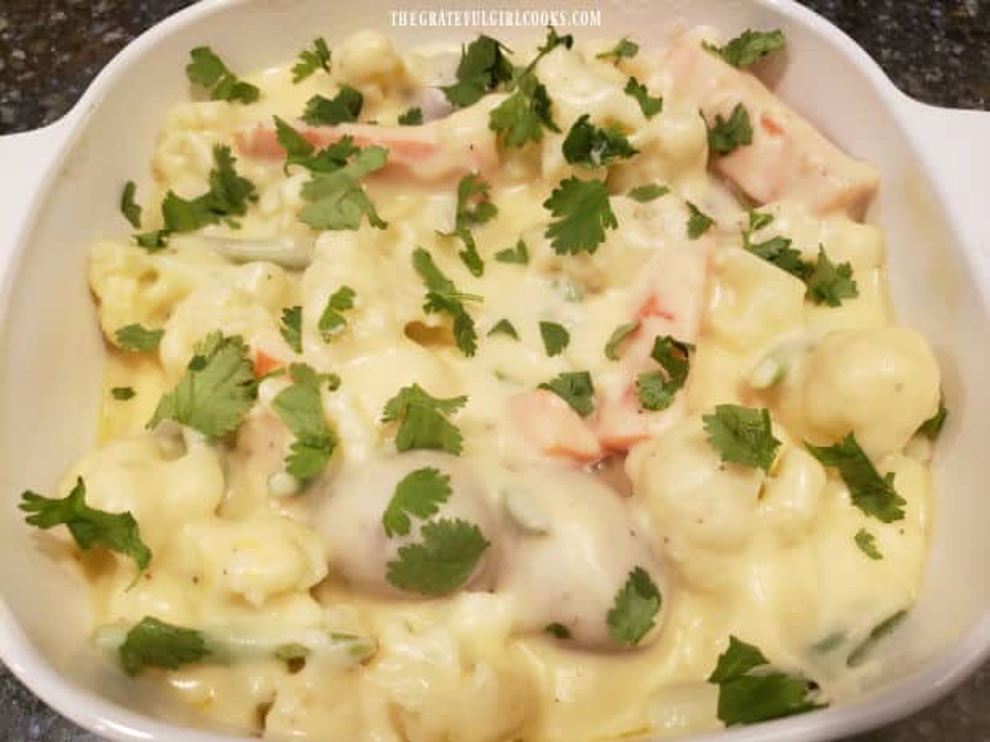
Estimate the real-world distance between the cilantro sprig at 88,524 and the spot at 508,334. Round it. approximately 11 cm
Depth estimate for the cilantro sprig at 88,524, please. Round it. approximately 34 cm
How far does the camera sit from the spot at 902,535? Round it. approximately 35 cm
